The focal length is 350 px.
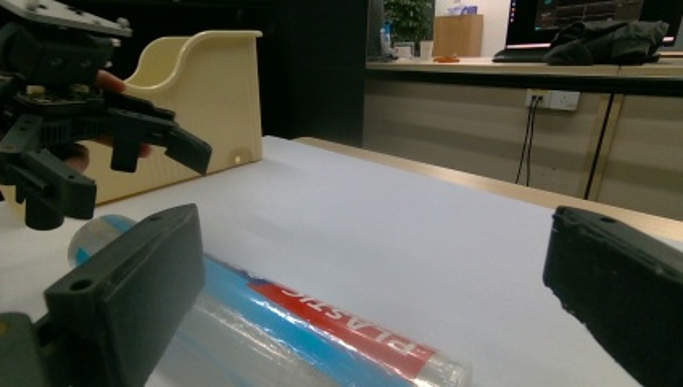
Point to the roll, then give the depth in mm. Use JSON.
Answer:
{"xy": [306, 331], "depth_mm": 158}

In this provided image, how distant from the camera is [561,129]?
1.31m

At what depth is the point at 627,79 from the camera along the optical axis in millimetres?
1104

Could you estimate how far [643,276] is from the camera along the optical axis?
0.209 ft

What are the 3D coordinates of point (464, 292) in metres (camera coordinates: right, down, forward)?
(0.095, 0.077, 0.269)

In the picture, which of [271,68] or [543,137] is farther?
[543,137]

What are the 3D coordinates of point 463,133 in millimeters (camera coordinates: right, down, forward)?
(551, -271, 1579)

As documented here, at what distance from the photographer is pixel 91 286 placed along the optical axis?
5.4cm

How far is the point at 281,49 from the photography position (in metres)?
1.10

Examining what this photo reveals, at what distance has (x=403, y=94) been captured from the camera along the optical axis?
5.687 ft

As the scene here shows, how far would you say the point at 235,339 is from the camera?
0.17m

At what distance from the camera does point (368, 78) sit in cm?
182.5

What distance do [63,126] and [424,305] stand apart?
0.895ft

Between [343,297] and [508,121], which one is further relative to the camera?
[508,121]

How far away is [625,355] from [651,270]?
19 millimetres

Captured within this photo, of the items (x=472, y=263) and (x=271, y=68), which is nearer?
(x=472, y=263)

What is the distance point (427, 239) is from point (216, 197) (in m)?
0.28

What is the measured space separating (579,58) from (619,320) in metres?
1.45
